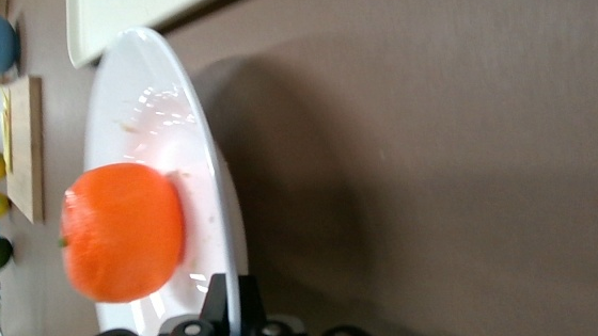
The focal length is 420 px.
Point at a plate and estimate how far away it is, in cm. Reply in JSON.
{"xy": [146, 115], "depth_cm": 24.3}
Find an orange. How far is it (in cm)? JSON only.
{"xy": [122, 217], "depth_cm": 19.8}
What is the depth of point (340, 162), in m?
0.165
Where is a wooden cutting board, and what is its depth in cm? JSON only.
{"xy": [22, 131], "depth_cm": 71.3}
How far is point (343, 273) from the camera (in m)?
0.166
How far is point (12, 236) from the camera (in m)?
1.015
